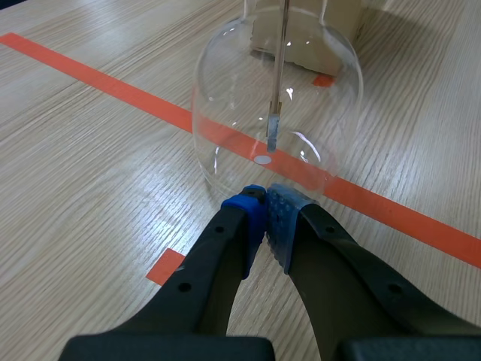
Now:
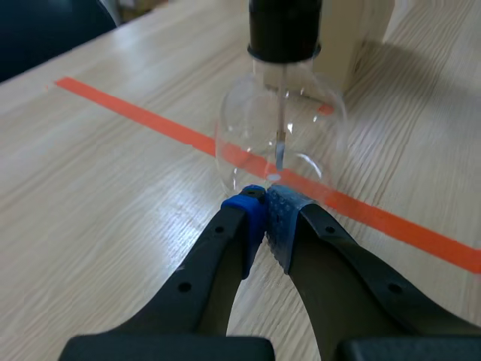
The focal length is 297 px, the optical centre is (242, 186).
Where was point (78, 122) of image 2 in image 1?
[24, 88]
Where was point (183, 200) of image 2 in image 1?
[152, 185]
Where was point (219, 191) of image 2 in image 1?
[196, 175]
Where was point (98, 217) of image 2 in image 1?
[42, 206]
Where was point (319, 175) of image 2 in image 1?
[318, 158]
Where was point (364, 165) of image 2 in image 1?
[369, 148]
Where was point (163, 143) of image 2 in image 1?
[129, 115]
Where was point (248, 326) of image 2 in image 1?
hidden
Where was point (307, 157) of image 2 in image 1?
[302, 136]
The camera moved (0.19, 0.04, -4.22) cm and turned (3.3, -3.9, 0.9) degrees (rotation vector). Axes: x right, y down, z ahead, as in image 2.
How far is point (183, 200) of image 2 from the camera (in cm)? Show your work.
Same point in image 1: (152, 185)
Lens distortion: small
Corrected for the turn = (152, 185) rotated by (-3.3, 3.9, -0.9) degrees = (174, 203)
Parallax in x = 174 - 183 = -9 px, too small to triangulate
Depth ~ 23.7 cm
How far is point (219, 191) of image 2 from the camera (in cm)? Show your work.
Same point in image 1: (196, 175)
Lens distortion: small
Corrected for the turn = (196, 175) rotated by (-3.3, 3.9, -0.9) degrees = (217, 193)
Parallax in x = 217 - 219 = -2 px, too small to triangulate
Depth ~ 24.1 cm
